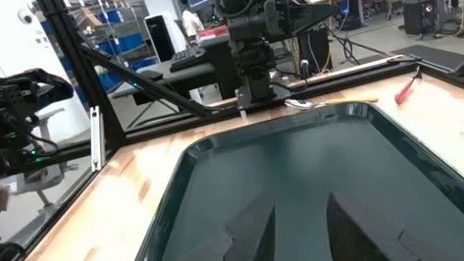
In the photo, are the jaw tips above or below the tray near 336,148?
below
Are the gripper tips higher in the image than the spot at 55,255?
yes
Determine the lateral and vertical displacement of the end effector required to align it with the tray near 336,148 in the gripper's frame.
right: 9 centimetres and down: 11 centimetres
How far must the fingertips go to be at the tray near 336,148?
39 centimetres
